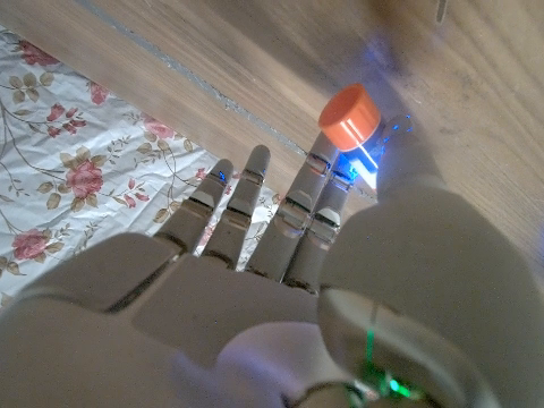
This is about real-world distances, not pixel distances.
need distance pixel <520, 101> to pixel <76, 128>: 55.3 centimeters
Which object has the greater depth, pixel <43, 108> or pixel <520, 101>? pixel <43, 108>
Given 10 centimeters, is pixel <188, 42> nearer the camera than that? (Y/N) N
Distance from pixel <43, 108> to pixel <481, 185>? 59.2 centimeters
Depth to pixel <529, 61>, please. 10.0 centimeters
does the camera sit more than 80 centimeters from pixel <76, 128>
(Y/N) N
